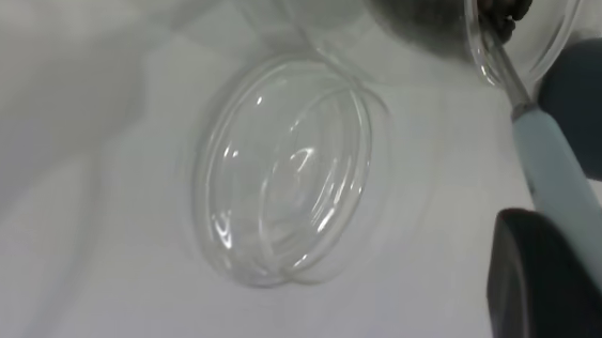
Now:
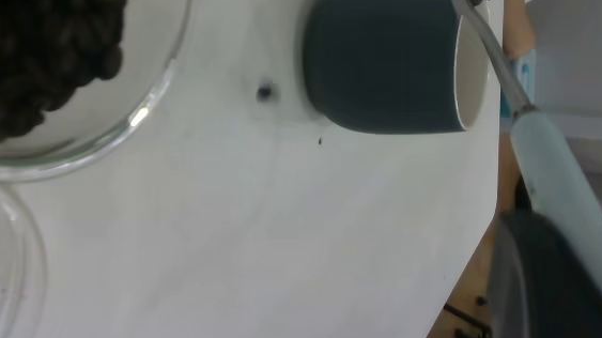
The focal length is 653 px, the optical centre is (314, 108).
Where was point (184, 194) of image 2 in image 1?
[437, 178]
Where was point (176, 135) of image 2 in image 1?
[445, 128]
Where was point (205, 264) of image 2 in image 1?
[435, 244]
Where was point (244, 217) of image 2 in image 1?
[466, 216]
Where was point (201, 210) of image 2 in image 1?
[443, 196]
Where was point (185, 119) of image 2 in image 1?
[452, 117]
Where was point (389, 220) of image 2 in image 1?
hidden
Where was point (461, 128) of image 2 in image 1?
out of view
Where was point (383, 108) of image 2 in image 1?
out of view
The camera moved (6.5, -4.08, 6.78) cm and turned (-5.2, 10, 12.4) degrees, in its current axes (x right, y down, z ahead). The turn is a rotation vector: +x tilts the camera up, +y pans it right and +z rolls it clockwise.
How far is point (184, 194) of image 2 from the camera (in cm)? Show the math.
Same point in image 1: (437, 178)
Lens distortion: small
Corrected for the turn = (437, 178) rotated by (5.2, -10, -12.4) degrees = (328, 103)
Parallax in x = 328 - 184 = 144 px
Pixels from centre = 328 - 314 = 14 px
Depth = (focal length * move right - pixels from centre * move ahead) / parallax = (653 * 6.5 - 14 * 6.78) / 144 = (4244.5 - 94.92) / 144 = 4149.58 / 144 = 28.8 cm
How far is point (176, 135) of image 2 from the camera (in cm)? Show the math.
Same point in image 1: (445, 128)
Lens distortion: small
Corrected for the turn = (445, 128) rotated by (5.2, -10, -12.4) degrees = (325, 53)
Parallax in x = 325 - 176 = 149 px
Pixels from centre = 325 - 314 = 11 px
Depth = (focal length * move right - pixels from centre * move ahead) / parallax = (653 * 6.5 - 11 * 6.78) / 149 = (4244.5 - 74.58) / 149 = 4169.92 / 149 = 28.0 cm
